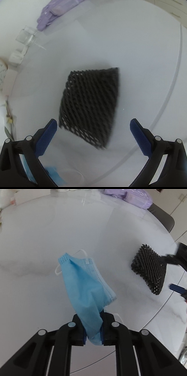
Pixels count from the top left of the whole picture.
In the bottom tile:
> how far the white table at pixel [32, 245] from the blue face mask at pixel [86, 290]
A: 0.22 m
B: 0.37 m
A: 0.22 m
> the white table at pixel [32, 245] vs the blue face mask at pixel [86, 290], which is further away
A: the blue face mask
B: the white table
B: the white table
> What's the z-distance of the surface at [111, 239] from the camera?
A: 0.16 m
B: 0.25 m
B: 0.25 m
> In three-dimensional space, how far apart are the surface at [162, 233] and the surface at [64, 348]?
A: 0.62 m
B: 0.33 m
A: 0.62 m
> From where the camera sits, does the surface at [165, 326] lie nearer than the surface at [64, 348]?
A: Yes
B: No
B: No
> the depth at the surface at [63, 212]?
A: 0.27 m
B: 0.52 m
A: 0.27 m
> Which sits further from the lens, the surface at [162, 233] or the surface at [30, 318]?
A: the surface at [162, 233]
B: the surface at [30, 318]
A: the surface at [162, 233]
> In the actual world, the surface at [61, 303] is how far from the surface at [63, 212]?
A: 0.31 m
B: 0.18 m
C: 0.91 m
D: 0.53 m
A: 0.31 m
